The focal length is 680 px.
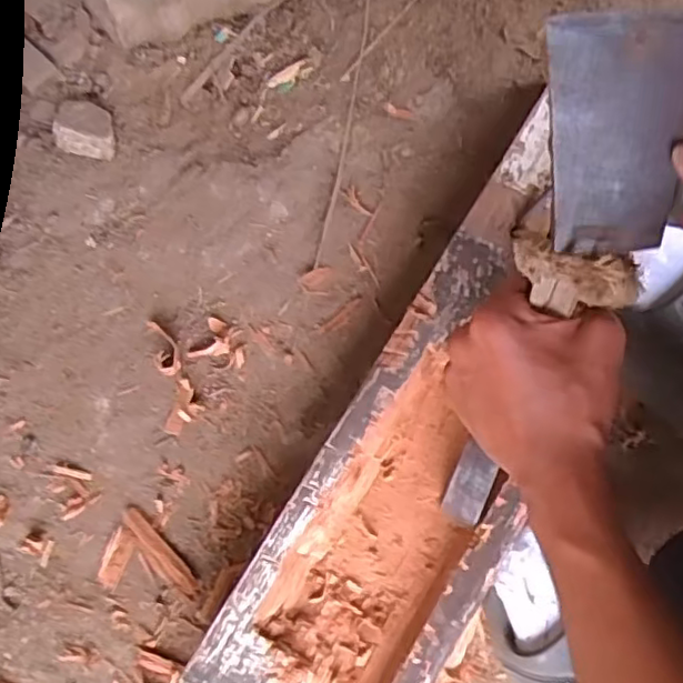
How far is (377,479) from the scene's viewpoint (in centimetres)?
46.2

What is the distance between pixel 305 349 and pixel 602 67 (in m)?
0.295

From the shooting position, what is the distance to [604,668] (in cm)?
27.4

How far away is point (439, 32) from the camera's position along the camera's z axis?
1.968ft

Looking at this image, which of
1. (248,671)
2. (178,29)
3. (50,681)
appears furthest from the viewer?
(178,29)

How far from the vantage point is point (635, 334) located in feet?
1.452

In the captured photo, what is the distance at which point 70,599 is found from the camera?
47.9cm

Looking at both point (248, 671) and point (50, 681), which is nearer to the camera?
point (248, 671)

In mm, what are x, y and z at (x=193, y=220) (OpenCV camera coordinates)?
(-120, -99, 551)

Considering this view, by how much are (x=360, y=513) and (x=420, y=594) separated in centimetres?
6.4

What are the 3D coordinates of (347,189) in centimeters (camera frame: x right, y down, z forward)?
(0.5, -12.4, 55.2)

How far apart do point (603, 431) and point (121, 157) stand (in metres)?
0.446

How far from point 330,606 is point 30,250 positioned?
0.365 meters

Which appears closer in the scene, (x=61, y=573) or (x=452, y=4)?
(x=61, y=573)

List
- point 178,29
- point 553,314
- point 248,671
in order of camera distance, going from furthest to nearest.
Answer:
point 178,29
point 248,671
point 553,314

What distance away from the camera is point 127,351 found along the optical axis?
52.8 cm

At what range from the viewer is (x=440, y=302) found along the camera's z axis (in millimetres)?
468

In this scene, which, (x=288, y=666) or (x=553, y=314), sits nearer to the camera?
(x=553, y=314)

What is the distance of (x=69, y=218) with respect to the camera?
0.558 m

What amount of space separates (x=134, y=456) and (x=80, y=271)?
15.9 centimetres

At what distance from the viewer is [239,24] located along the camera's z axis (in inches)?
24.12

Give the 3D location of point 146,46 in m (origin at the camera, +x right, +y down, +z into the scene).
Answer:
(-0.175, -0.265, 0.605)

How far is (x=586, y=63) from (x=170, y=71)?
1.386 ft
